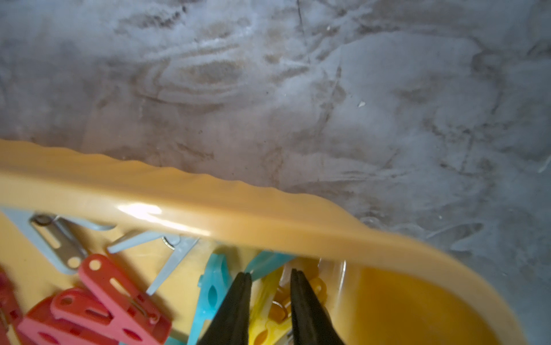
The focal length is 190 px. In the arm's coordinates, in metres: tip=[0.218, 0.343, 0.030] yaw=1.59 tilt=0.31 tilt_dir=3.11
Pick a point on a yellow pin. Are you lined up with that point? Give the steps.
Yellow pin: pixel (265, 301)
Going straight down, the gripper lands at: (272, 275)
Gap right in the image ~ -0.003 m
Gap up in the image ~ -0.012 m
Image right, in the arm's axes = (cos(yaw), sin(yaw)) = (cos(1.59), sin(1.59)) = (-0.019, 1.000)
Image up, in the arm's axes = (-sin(yaw), cos(yaw)) = (-1.000, -0.019)
Move = gap right * image right + gap up * image up = -0.003 * (-0.019, 1.000) + (-0.012) * (-1.000, -0.019) = (0.012, -0.003) m
Target = tip + move = (0.218, 0.343) + (0.012, -0.003) = (0.230, 0.340) m
Length of the move = sqrt(0.012**2 + (-0.003)**2) = 0.012 m
Lined up (within 0.02 m)? 0.012 < 0.02, so yes
